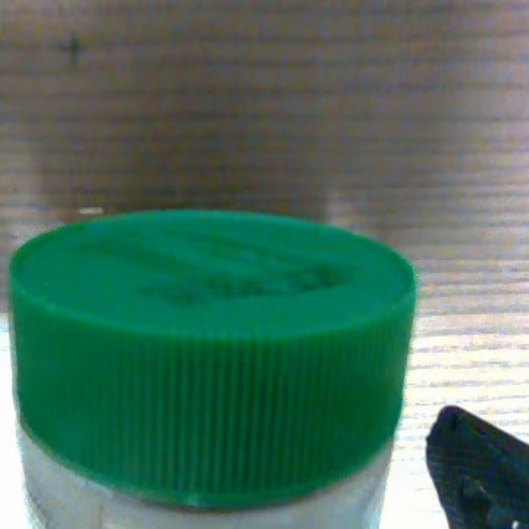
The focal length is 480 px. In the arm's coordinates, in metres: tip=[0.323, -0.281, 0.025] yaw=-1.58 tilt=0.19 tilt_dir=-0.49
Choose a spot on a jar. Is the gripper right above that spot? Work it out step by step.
Jar: at (234, 425)
Where the gripper would land: (196, 434)
Error right in the picture: about 0.004 m
Error up in the picture: about 0.017 m
Picture right, in the arm's axes = (cos(yaw), sin(yaw)) = (cos(-1.58), sin(-1.58)) = (-0.009, -1.000)
Picture up, in the arm's axes = (-sin(yaw), cos(yaw)) = (1.000, -0.009)
Move = error right * picture right + error up * picture up = 0.004 * (-0.009, -1.000) + 0.017 * (1.000, -0.009) = (0.017, -0.004) m
Target = tip + move = (0.323, -0.281) + (0.017, -0.004) = (0.340, -0.285) m
Distance to move = sqrt(0.017^2 + (-0.004)^2) = 0.017 m
Lined up (within 0.02 m)? 0.017 < 0.02, so yes
